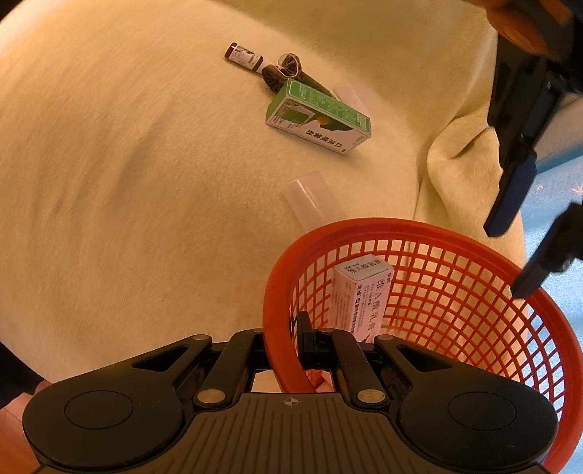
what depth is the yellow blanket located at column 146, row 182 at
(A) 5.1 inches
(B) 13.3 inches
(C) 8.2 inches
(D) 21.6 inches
C
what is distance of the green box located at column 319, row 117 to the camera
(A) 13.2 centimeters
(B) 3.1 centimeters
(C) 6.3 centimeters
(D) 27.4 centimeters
D
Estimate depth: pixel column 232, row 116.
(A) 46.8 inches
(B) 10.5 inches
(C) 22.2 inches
B
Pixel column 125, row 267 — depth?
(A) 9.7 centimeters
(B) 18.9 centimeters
B
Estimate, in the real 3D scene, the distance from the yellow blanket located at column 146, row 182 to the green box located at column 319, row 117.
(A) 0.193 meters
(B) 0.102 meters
A
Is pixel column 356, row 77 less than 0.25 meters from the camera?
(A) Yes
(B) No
B
